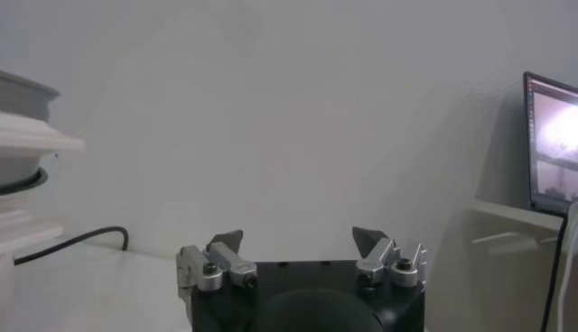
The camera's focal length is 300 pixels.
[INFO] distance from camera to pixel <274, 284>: 15 centimeters
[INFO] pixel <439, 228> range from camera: 60 centimeters
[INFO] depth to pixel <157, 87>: 48 centimeters
